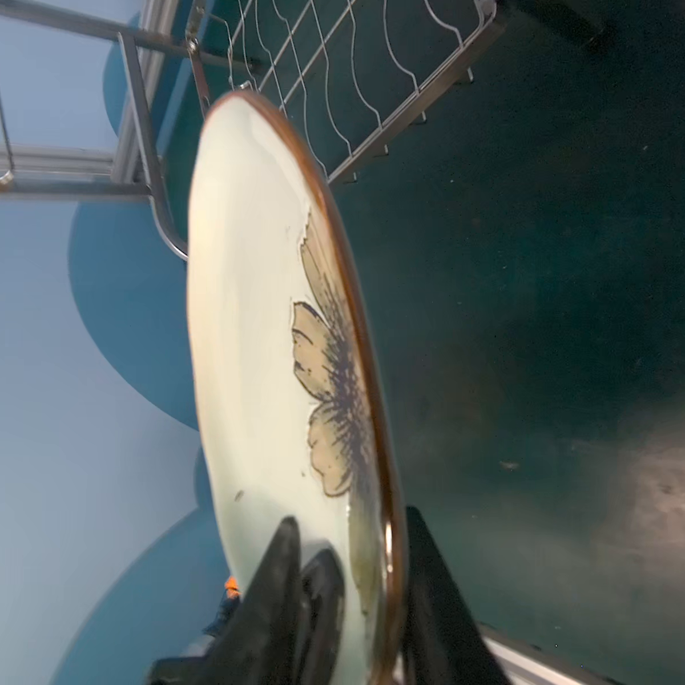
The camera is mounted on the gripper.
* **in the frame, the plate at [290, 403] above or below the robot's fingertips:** above
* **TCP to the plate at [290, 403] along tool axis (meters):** 0.05
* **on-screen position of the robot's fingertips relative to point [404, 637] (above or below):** above
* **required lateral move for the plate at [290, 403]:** left
